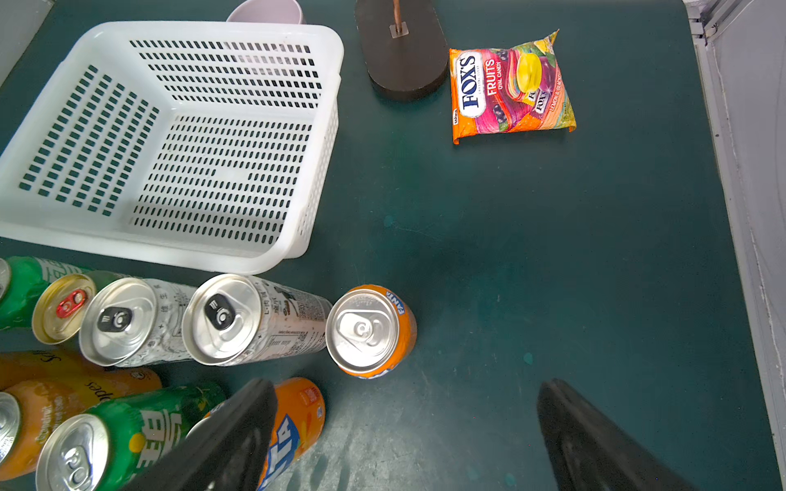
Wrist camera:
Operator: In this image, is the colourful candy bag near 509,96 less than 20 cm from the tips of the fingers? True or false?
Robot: False
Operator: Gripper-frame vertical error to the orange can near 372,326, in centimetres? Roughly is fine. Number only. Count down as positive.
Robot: 6
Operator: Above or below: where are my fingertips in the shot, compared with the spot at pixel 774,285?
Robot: Below
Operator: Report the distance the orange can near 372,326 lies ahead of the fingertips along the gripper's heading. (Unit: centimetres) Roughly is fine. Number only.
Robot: 10
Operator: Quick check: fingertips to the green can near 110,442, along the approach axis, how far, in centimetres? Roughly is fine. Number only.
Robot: 5
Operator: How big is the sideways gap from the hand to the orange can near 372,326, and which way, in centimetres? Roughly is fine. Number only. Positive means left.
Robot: 2
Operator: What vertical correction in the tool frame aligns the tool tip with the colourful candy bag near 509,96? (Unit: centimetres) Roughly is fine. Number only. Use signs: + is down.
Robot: -8
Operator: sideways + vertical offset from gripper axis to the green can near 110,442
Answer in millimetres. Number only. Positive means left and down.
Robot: [209, 121]
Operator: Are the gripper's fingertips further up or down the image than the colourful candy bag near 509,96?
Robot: Down
